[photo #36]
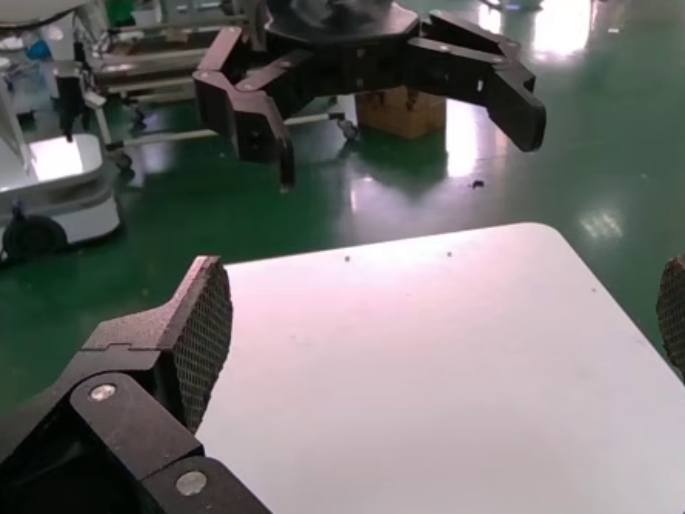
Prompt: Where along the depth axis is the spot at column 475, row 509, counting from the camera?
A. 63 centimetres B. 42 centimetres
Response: A

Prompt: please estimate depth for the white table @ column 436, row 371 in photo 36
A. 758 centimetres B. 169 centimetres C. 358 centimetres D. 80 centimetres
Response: D

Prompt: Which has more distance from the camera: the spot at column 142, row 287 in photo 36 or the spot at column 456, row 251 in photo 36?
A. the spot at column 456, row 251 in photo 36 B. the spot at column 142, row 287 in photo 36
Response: B

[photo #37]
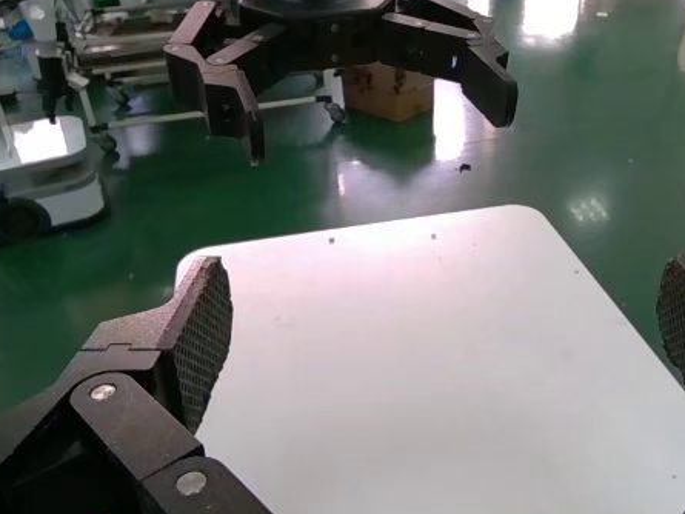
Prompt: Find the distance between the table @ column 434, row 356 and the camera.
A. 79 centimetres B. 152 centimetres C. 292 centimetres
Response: A

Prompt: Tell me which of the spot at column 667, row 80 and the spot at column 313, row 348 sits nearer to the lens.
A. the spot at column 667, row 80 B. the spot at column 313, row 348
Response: B

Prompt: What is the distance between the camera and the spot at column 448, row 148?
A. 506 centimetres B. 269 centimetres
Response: B

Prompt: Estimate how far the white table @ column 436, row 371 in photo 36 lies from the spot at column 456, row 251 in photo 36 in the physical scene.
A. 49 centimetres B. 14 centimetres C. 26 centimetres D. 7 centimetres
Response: C

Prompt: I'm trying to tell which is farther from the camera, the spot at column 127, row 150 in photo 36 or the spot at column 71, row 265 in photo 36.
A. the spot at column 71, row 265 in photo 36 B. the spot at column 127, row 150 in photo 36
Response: B

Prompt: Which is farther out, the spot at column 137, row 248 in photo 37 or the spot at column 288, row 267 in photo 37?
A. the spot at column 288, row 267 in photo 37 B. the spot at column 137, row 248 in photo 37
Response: B

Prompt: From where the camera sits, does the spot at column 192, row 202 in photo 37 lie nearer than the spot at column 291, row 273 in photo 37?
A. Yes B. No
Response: B

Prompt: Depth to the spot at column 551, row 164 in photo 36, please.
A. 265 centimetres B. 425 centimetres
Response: A

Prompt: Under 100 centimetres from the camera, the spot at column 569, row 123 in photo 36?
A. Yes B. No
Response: B

